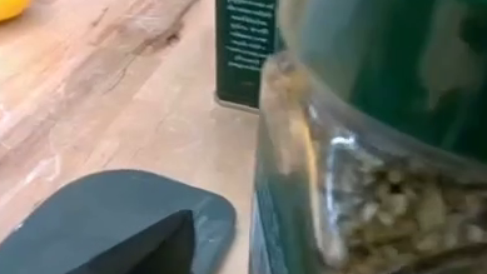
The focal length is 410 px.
1. Answer up or down. In the frame, which way is the green lid @ (482,40) from the green-lidded jar @ (457,195)?
Up.
2. Which direction, right or left, takes the gripper farther from the green lid @ (482,40)?
Left.
3. What lateral direction should the gripper take to retreat from the green-lidded jar @ (457,195)?
Left.
